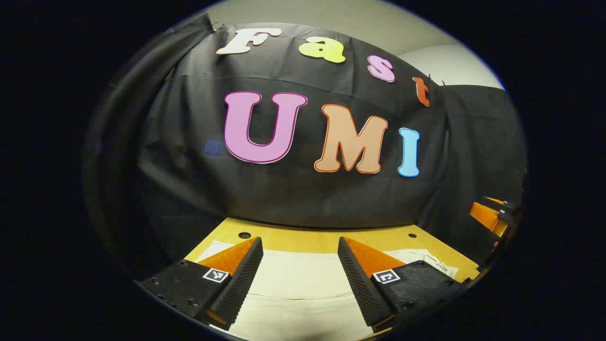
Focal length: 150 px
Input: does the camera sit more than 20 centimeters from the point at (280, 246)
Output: yes
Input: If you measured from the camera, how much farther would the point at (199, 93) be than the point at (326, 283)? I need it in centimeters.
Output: 9.6 centimeters
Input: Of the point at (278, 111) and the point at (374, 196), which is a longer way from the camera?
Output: the point at (374, 196)
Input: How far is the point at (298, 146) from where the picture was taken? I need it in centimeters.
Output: 48.7 centimeters
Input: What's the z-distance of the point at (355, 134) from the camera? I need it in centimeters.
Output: 49.3 centimeters
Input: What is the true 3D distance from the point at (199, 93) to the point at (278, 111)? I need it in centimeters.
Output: 34.5 centimeters
